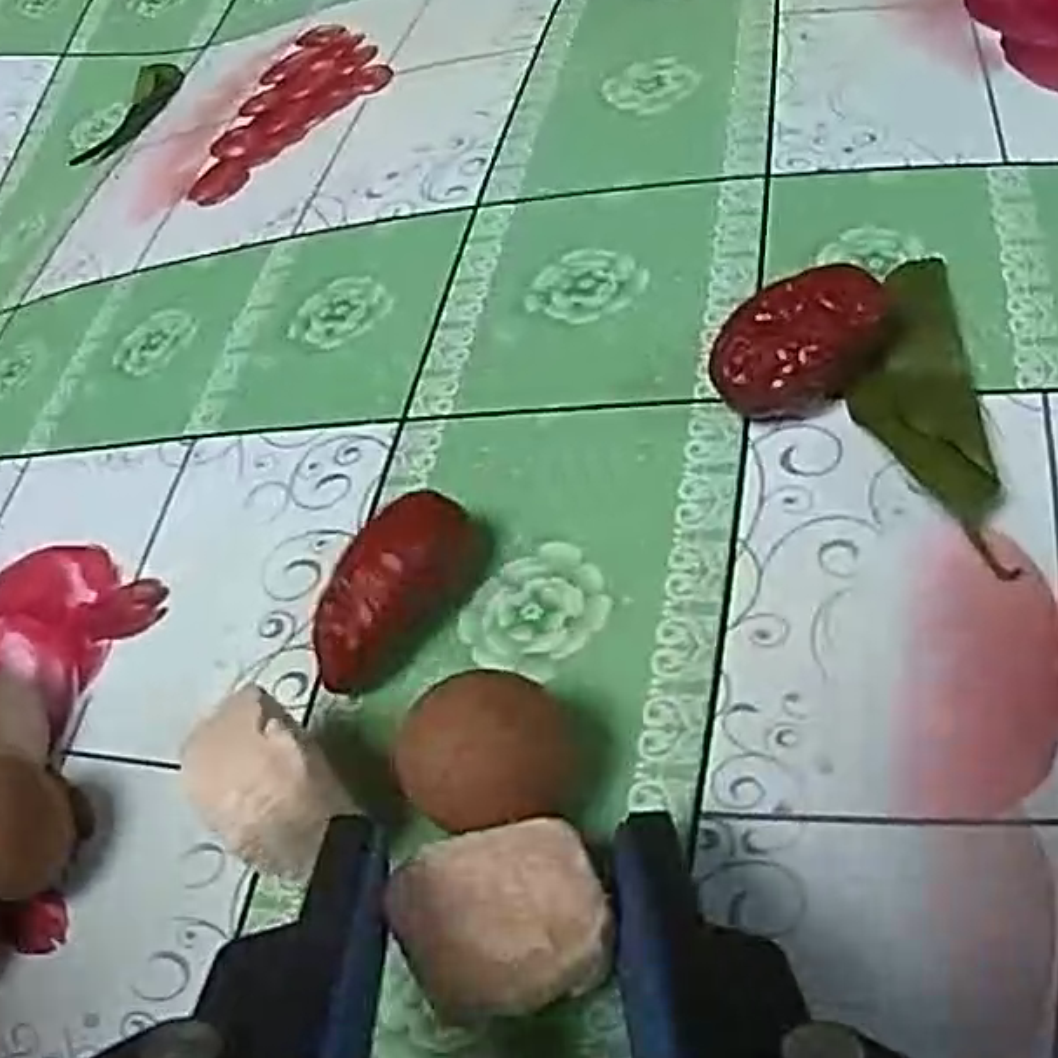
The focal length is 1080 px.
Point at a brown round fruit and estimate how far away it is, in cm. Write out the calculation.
Location: (485, 748)
Endpoints: (391, 764), (583, 734)
Apparent span = √((583 − 391)² + (764 − 734)²) = 194 px
Physical span ≈ 2.5 cm
Distance from the camera = focal length × physical span / apparent span = 1080 × 2.5 / 194 = 13.9 cm
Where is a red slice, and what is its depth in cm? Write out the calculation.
Location: (400, 588)
Endpoints: (320, 685), (459, 504)
Apparent span = √((459 − 320)² + (685 − 504)²) = 228 px
Physical span ≈ 3.3 cm
Distance from the camera = focal length × physical span / apparent span = 1080 × 3.3 / 228 = 15.6 cm
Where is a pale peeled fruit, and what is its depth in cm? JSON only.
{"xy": [504, 917], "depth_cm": 11.2}
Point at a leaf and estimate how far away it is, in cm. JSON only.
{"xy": [922, 400], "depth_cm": 14.6}
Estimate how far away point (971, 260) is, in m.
0.162
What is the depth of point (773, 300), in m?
0.152
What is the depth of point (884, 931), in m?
0.113
